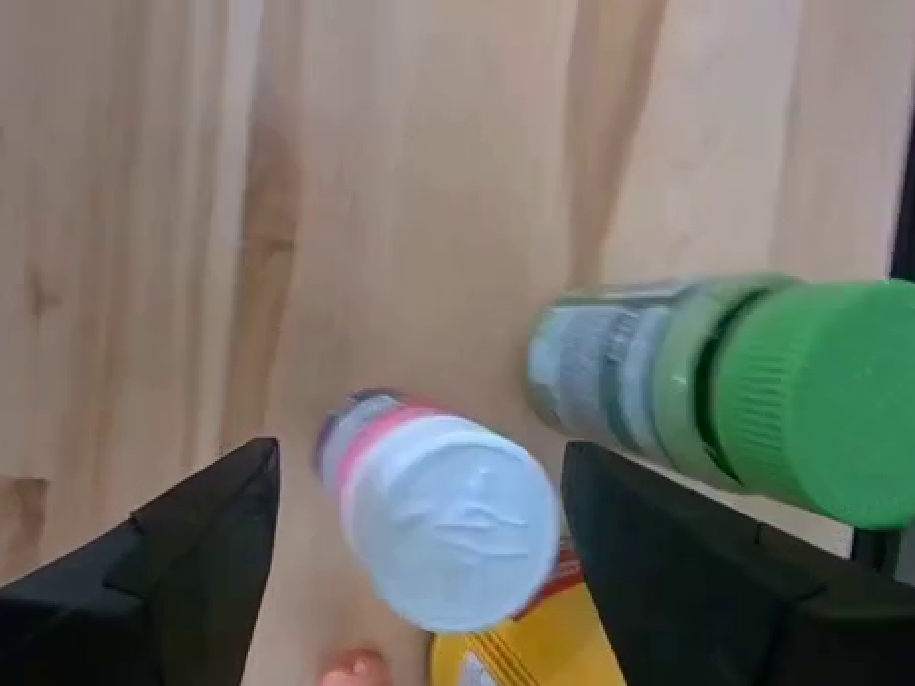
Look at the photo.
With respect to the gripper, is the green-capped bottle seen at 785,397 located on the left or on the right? Right
